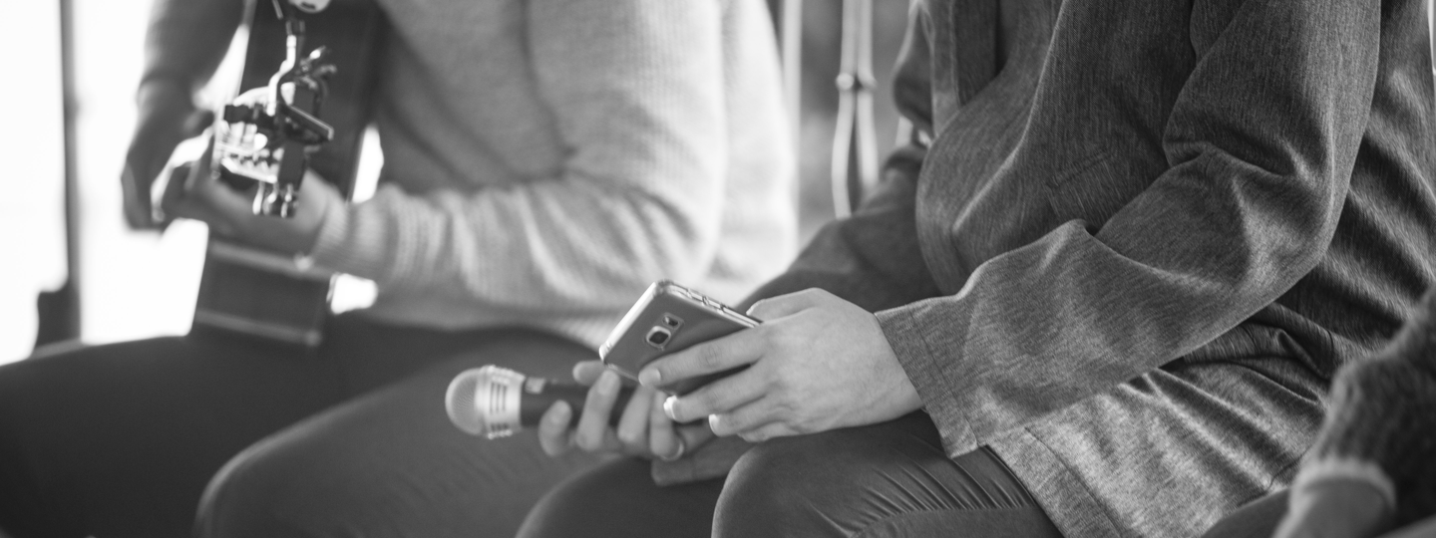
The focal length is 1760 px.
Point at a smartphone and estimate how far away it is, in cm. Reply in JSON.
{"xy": [669, 332], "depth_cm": 109.9}
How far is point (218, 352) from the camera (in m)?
1.599
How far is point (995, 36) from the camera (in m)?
1.189
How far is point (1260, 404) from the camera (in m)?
1.052
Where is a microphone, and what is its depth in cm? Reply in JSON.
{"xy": [513, 401], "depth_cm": 122.9}
